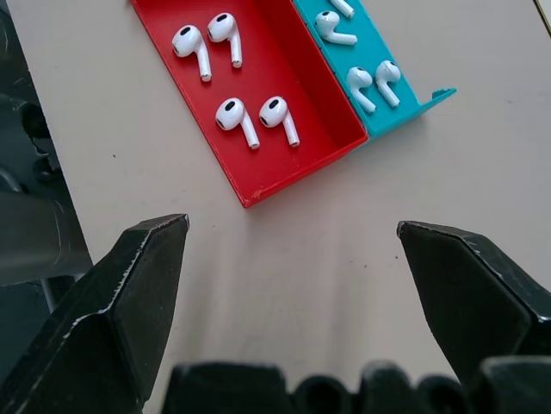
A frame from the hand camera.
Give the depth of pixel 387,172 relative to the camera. Roughly 222 mm
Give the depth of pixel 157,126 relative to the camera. Roughly 190 mm
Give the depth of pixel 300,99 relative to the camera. Roughly 213 mm
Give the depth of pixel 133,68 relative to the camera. Roughly 193 mm
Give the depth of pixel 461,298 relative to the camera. Roughly 73 mm
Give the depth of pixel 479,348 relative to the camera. Roughly 69 mm
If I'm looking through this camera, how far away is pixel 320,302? Roughly 195 mm
